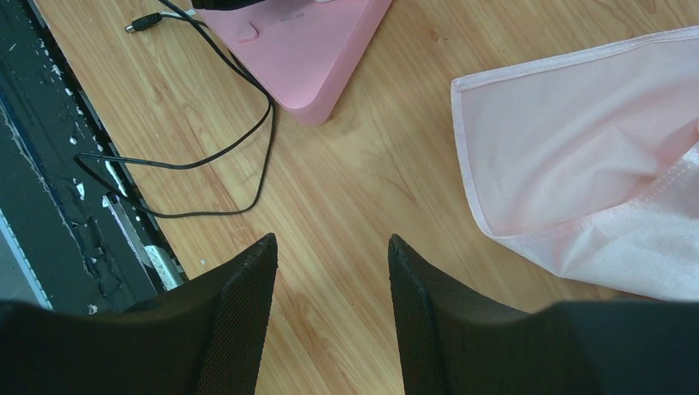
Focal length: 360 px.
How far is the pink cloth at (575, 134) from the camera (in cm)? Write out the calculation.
Real size ≈ 14.5 cm
Edge pixels: (575, 53), (575, 279)
Size in the image = 279 - 53 = 226 px
Distance = focal length · real size / size in the image = 360 · 14.5 / 226 = 23.1 cm
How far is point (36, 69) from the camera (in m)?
0.31
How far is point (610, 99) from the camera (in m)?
0.22
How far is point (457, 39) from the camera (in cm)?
24.4
